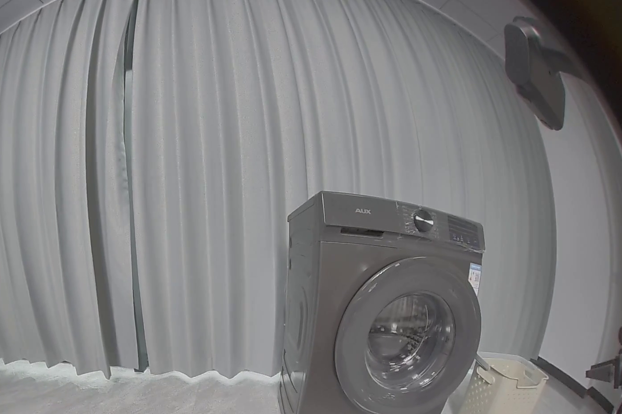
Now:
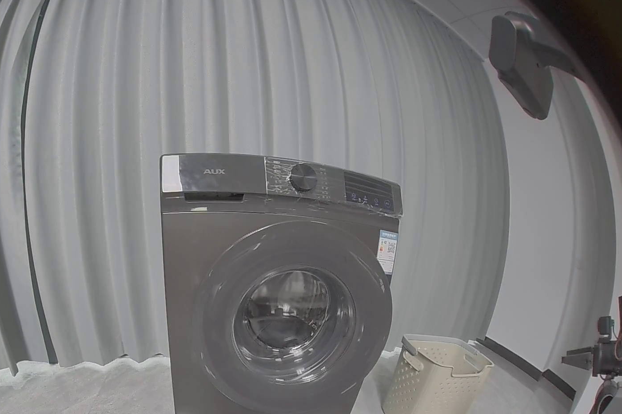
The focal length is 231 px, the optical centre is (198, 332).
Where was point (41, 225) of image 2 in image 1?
[147, 238]
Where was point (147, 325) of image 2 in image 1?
[242, 339]
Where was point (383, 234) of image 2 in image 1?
[472, 266]
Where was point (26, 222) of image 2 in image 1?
[131, 235]
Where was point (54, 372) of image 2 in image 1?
[143, 379]
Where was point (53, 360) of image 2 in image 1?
[143, 368]
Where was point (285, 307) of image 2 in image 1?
[394, 326]
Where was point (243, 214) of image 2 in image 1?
[381, 248]
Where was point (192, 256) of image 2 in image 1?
[341, 280]
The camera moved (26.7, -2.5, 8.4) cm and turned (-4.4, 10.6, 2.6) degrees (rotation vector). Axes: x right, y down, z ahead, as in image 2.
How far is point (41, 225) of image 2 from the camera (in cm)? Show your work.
Same point in image 1: (147, 238)
Lens distortion: too large to triangulate
Depth ≈ 89.0 cm
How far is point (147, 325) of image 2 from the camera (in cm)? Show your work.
Same point in image 1: (242, 339)
Lens distortion: small
With the camera's turn undone = (242, 339) rotated by (4.4, -10.6, -2.6) degrees = (199, 320)
Shift in x = 199 − 147 = 52 px
Pixels from centre = 199 − 198 = 1 px
Depth = (focal length × move right − pixels from centre × move ahead) / shift = (231 × 26.7 − 1 × 8.4) / 52 = (6167.7 − 8.4) / 52 = 6159.3 / 52 = 118.4 cm
